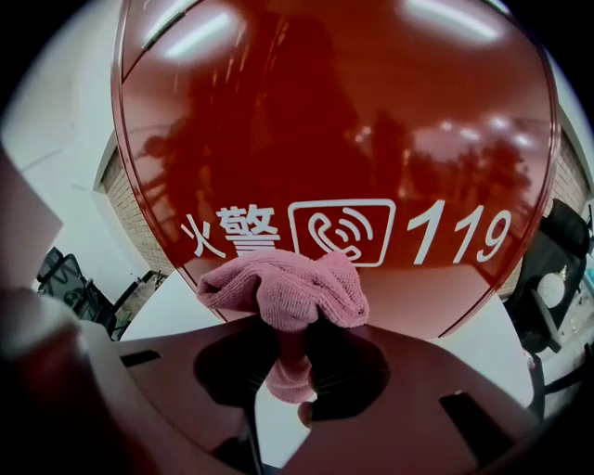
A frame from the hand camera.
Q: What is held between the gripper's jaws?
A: A pink cloth
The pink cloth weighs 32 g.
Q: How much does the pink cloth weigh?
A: The pink cloth weighs 32 g.
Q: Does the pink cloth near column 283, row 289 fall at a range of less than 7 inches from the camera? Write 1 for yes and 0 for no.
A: 1
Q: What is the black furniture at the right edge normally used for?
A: It is a chair, normally used for sitting on.
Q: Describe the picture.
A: A gripper holds a pink cloth against a shiny red surface with white Chinese characters, a phone symbol and the number 119, with black chairs in the background.
